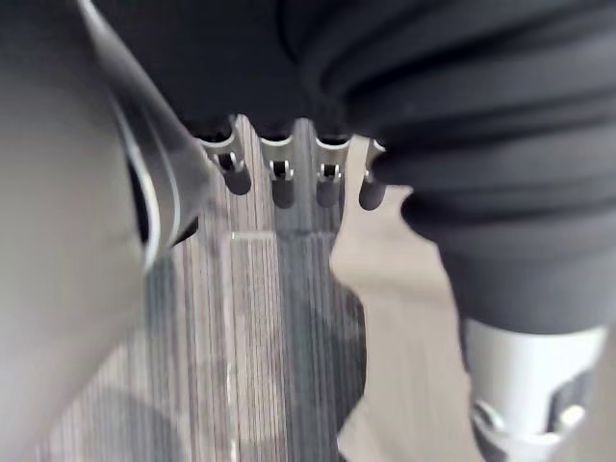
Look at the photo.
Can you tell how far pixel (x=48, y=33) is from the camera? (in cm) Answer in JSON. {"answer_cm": 6.5}
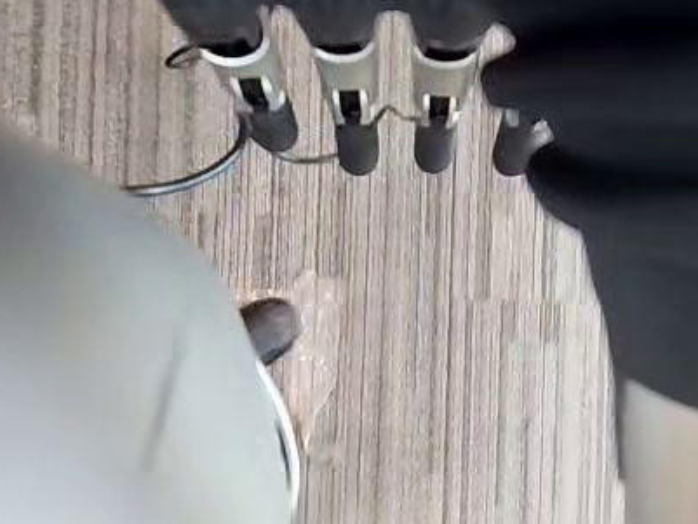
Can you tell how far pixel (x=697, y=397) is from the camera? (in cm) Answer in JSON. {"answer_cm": 6.1}
